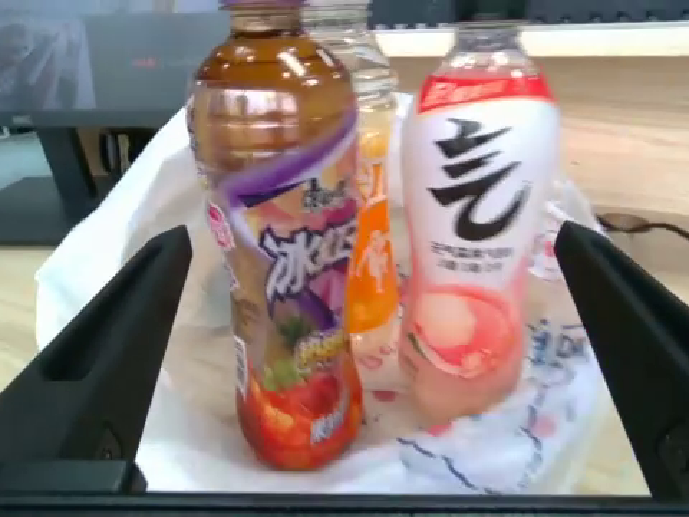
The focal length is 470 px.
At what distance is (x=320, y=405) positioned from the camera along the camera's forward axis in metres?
0.22

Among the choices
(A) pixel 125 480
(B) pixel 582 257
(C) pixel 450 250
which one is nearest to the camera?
(A) pixel 125 480

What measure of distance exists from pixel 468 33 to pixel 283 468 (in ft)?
0.69

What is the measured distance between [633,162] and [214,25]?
17.44 inches

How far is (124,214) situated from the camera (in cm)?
21.4

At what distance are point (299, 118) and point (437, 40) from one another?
30.4 centimetres

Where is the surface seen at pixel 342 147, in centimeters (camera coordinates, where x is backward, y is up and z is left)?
(-17.0, 4.0, 0.1)

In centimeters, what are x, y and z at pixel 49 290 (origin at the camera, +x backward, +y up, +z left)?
(-19.5, -1.3, 12.2)

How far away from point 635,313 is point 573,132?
456mm

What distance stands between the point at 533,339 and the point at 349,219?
0.437 ft

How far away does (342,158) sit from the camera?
0.17m

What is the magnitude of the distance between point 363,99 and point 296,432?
0.554 feet

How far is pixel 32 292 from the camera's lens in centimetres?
41.8

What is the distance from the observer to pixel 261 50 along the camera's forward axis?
15.7 cm

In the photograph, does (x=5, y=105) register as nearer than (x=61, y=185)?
Yes

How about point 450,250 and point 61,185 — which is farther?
point 61,185

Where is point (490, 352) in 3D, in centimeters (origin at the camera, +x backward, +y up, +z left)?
(-23.4, -4.7, -7.2)

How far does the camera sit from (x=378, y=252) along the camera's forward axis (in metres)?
0.29

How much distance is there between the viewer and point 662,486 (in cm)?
8.3

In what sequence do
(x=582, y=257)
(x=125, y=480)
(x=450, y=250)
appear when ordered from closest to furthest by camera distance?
1. (x=125, y=480)
2. (x=582, y=257)
3. (x=450, y=250)

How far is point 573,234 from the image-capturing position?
12.2cm

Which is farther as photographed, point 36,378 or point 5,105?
point 5,105

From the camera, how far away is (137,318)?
0.296 ft
